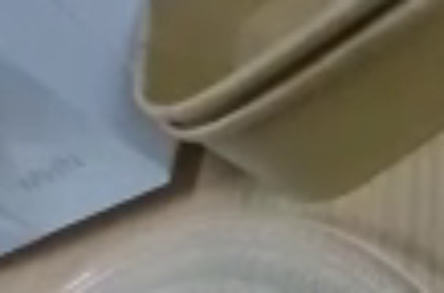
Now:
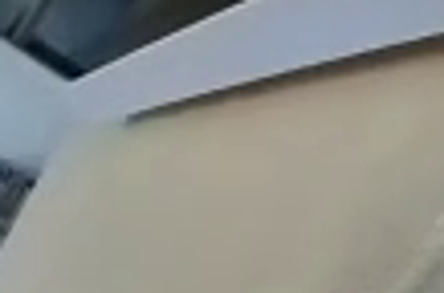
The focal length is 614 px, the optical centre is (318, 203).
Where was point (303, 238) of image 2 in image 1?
out of view
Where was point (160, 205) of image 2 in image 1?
out of view
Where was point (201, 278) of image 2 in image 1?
out of view
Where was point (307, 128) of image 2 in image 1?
out of view
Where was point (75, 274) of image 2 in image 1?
out of view
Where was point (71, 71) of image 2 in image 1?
out of view
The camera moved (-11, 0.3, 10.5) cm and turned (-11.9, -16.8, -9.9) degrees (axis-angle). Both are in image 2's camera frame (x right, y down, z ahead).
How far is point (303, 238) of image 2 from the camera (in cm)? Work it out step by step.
Same point in image 1: out of view, so can't triangulate
Estimated depth: about 21.7 cm
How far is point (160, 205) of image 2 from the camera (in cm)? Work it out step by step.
Same point in image 1: out of view, so can't triangulate
Estimated depth: about 31.5 cm
